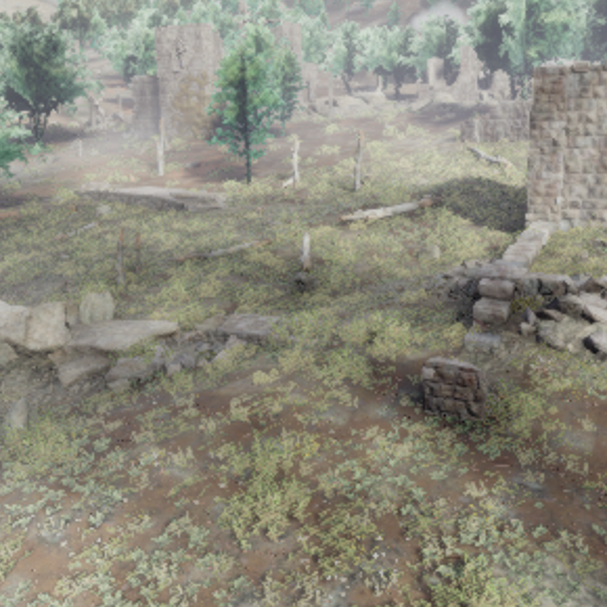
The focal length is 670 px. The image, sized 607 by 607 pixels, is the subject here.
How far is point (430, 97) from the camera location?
78.9 metres

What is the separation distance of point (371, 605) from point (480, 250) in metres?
17.9

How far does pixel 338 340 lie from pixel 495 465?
21.4ft

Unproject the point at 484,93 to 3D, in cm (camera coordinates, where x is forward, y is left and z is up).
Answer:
(7407, -2028, 2364)

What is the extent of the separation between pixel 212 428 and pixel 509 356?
7.32m

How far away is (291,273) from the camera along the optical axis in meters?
26.4

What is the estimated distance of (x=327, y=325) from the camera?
63.7ft

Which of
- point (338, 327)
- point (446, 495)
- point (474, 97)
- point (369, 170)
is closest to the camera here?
point (446, 495)

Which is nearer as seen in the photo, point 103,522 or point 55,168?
point 103,522

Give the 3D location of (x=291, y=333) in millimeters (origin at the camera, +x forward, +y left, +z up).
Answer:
(19537, 325, -848)

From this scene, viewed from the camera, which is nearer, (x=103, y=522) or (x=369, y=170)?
(x=103, y=522)

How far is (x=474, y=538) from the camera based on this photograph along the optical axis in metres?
11.4

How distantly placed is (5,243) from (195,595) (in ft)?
109

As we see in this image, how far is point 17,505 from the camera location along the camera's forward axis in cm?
1204

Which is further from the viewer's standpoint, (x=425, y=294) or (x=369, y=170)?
(x=369, y=170)

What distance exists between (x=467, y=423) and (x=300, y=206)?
27.5 metres

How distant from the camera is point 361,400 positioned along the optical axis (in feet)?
49.5

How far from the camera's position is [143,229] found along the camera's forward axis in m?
38.6

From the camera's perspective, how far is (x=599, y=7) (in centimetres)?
5182

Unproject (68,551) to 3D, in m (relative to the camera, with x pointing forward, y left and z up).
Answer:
(11.32, 3.92, -4.11)

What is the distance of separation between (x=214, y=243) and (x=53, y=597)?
918 inches

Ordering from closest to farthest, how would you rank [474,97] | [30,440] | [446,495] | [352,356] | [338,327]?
[446,495], [30,440], [352,356], [338,327], [474,97]

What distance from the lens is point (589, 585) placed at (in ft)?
34.3
